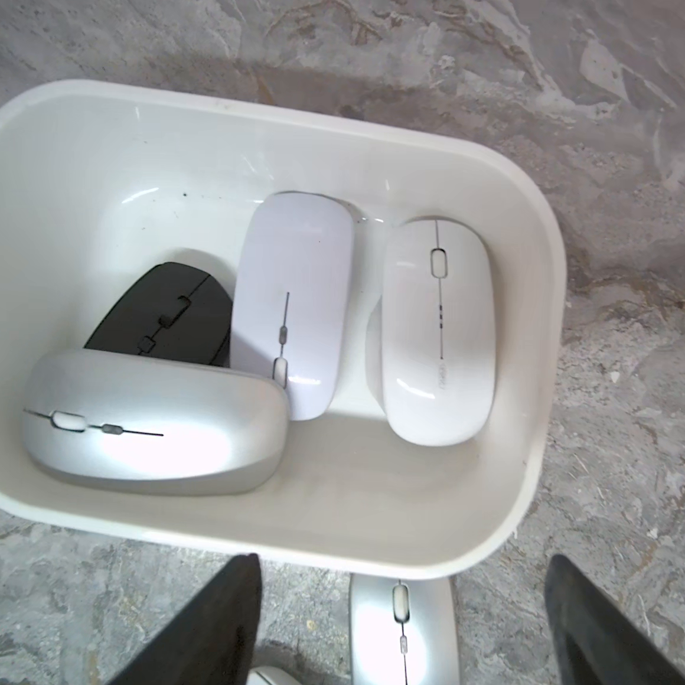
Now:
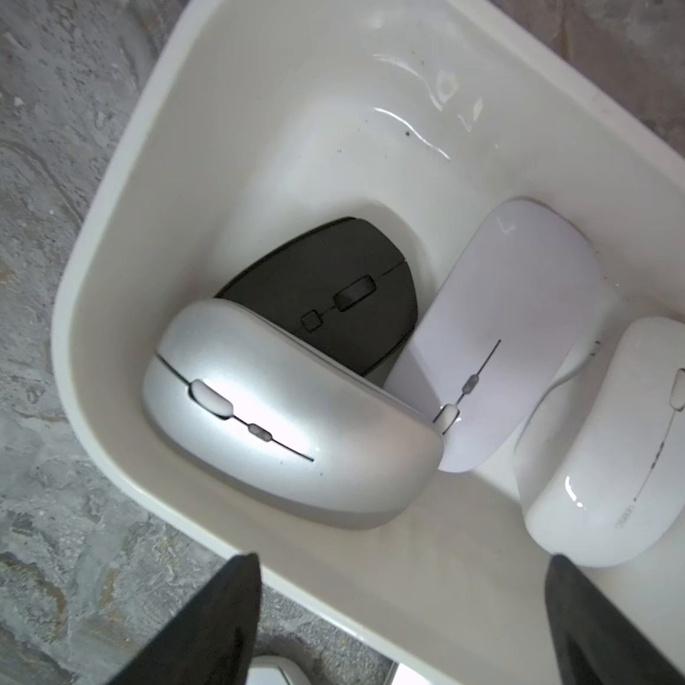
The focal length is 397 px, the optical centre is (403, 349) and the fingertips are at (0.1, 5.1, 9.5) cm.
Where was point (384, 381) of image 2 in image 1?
[231, 369]
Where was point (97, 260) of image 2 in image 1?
out of view
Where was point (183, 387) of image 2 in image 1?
[47, 421]
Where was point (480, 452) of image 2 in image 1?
[326, 390]
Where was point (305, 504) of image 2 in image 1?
[186, 477]
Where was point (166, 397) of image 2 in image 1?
[40, 438]
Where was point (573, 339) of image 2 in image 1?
[349, 268]
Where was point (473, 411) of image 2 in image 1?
[296, 355]
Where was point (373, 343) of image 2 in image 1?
[205, 342]
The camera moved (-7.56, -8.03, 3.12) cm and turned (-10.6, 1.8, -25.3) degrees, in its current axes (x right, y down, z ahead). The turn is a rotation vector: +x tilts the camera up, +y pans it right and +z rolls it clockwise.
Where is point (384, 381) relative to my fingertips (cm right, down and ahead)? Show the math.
Match in image 1: (231, 369)
Lens distortion: small
Corrected for the turn = (231, 369) rotated by (10.6, -1.8, 25.3) degrees = (236, 216)
Parallax in y = 216 - 381 = -165 px
Pixels from centre = 216 - 349 = -133 px
Depth = (focal length * move down - pixels from centre * move ahead) / parallax = (397 * (-8.03) - (-133) * 3.12) / (-165) = (-3187.91 - (-414.96)) / (-165) = -2772.95 / (-165) = 16.8 cm
Right of the camera = (x - centre x) * depth / focal length = (384 - 403) * 16.8 / 397 = -0.8 cm
Down from the camera = (y - centre y) * depth / focal length = (381 - 349) * 16.8 / 397 = 1.4 cm
Offset = (right, down, depth) - fingertips = (-0.8, 1.4, 16.8) - (0.1, 5.1, 9.5) = (-0.9, -3.7, 7.3) cm
Would the fingertips close on that exact spot? no
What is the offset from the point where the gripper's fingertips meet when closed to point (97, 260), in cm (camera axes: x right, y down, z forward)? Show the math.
Match in image 1: out of view, so can't triangulate
Depth by eye: about 11.2 cm
Right of the camera = (x - centre x) * depth / focal length = (97 - 403) * 11.2 / 397 = -8.6 cm
Down from the camera = (y - centre y) * depth / focal length = (260 - 349) * 11.2 / 397 = -2.5 cm
Offset = (right, down, depth) - fingertips = (-8.6, -2.5, 11.2) - (0.1, 5.1, 9.5) = (-8.7, -7.6, 1.7) cm
Would the fingertips close on that exact spot? no
